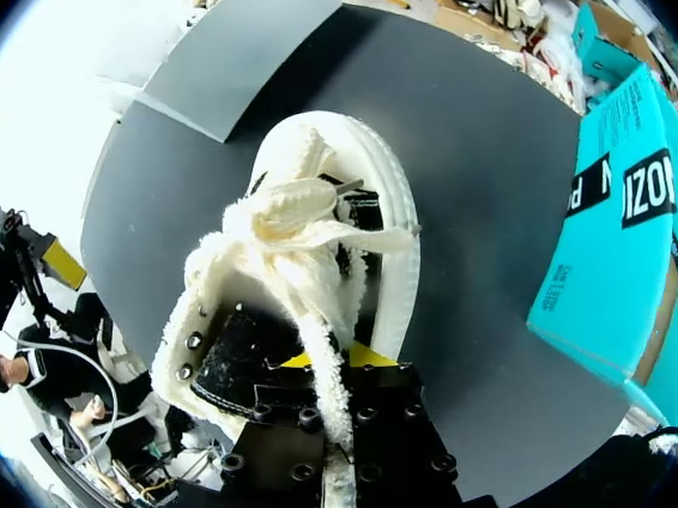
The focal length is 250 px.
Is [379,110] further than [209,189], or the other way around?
[209,189]

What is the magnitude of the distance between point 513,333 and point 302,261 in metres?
0.238

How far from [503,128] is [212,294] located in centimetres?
30.1

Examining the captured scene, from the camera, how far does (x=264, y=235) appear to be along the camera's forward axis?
9.1 centimetres

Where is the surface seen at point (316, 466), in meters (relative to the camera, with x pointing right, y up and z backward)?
(-0.006, -0.056, -0.049)

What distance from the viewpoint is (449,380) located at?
0.220 m

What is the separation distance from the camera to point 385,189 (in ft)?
0.395

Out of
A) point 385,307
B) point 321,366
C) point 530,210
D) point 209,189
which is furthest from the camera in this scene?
point 209,189

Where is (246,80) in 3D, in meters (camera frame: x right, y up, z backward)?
(-0.112, 0.207, -0.237)

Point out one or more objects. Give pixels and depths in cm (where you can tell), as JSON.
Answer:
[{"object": "teal shoebox wall", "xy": [610, 231]}, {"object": "fluffy tongue", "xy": [330, 380], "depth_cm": 7.7}]

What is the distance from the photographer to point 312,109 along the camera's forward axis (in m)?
0.254

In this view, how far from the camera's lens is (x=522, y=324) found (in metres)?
0.204

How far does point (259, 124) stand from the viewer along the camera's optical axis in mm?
267

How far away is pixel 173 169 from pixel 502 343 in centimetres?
46.8

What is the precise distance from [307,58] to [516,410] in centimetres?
50.9

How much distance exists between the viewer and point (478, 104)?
0.706ft

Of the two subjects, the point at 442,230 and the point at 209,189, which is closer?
the point at 442,230

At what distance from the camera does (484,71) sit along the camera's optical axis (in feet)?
0.693
